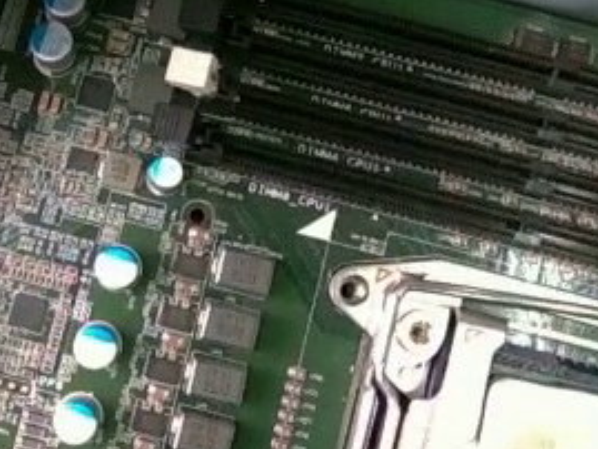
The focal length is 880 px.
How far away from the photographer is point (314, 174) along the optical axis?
0.564 ft

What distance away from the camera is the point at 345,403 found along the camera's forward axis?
0.17 metres

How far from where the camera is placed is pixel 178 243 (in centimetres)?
16.7

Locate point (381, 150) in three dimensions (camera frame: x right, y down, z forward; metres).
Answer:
(0.015, -0.014, 0.174)

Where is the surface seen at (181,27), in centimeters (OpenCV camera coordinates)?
(-2.1, -3.5, 15.3)

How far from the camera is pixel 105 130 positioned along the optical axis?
0.17 meters

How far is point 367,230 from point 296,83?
3.1 centimetres

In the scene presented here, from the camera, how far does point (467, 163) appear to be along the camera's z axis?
0.18 m

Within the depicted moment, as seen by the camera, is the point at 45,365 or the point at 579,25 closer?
the point at 45,365

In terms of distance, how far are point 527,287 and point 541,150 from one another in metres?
0.03

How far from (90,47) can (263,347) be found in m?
0.07

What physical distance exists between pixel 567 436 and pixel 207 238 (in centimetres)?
7.4

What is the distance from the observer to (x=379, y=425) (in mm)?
167

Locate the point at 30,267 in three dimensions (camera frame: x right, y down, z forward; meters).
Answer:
(-0.051, 0.008, 0.162)

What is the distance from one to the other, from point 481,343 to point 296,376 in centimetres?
3.4

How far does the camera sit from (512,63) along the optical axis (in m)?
0.18

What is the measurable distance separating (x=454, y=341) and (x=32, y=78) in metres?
0.09

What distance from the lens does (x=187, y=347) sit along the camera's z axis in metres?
0.17

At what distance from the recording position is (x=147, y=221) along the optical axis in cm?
16.7
